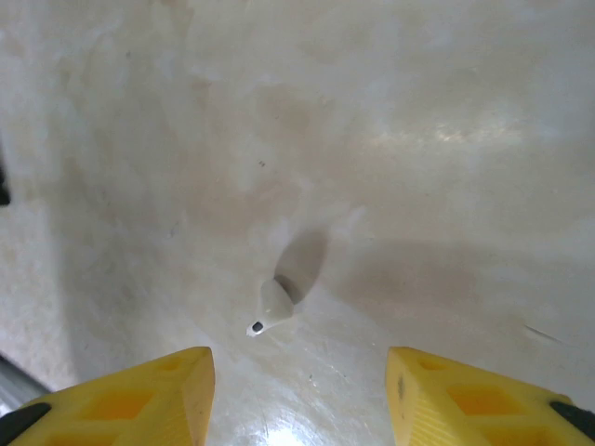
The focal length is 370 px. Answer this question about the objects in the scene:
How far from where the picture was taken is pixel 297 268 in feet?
0.45

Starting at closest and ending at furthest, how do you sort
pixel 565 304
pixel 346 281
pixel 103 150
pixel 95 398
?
pixel 95 398
pixel 565 304
pixel 346 281
pixel 103 150

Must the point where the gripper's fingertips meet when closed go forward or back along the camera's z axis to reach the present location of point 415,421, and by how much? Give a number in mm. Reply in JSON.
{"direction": "back", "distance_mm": 21}

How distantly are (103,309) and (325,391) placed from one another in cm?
17.2

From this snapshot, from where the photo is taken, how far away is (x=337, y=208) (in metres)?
0.12

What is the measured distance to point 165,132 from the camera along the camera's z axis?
0.528 ft

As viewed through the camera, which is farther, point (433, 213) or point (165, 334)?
point (165, 334)

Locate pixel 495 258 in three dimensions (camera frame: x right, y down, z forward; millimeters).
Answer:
(52, 8, 96)

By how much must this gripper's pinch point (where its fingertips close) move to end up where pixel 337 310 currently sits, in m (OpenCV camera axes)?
(0.014, -0.005, 0.037)

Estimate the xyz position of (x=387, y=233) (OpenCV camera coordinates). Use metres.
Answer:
(0.027, 0.002, 0.112)

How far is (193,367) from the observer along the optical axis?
0.255 ft

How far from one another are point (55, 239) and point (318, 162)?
0.23 m

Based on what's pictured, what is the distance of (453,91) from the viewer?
0.304ft

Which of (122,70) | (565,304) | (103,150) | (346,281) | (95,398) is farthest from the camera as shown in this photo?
(103,150)

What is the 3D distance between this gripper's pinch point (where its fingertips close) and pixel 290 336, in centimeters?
5.5

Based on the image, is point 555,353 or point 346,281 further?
point 346,281

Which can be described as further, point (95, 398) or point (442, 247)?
point (442, 247)

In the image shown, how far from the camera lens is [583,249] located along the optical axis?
0.09 m

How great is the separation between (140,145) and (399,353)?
149mm

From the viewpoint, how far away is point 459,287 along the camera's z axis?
0.10 metres

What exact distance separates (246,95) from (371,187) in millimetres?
57

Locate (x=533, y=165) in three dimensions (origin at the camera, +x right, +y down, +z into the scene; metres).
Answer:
(0.056, -0.015, 0.087)

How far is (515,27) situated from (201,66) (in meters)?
0.10

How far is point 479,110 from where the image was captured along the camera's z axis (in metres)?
0.09

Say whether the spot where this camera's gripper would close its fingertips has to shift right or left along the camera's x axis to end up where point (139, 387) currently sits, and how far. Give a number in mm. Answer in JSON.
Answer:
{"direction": "left", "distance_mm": 31}

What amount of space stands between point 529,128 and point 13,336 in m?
0.48

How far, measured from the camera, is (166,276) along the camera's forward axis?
0.19 meters
